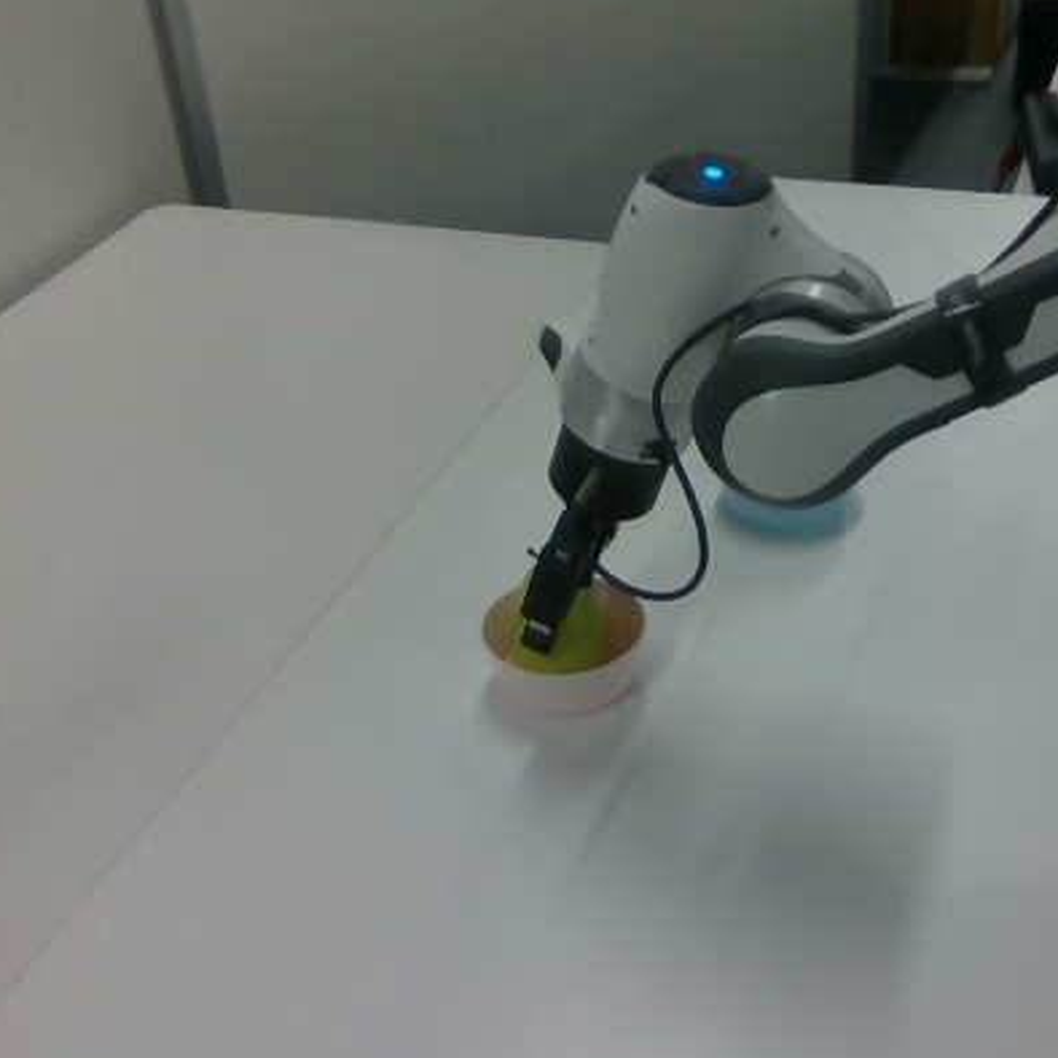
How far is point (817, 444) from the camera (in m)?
0.865
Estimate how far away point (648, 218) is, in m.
0.911
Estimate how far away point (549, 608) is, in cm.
107.0
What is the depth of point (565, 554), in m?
1.036
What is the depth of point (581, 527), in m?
1.049
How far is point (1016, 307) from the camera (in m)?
0.821
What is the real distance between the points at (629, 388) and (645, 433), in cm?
3.3
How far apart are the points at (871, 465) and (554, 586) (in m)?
0.246
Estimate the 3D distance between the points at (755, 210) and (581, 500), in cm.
22.3
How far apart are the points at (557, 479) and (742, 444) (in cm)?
20.0
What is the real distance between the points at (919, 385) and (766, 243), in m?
0.135
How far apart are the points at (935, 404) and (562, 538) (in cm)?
28.8
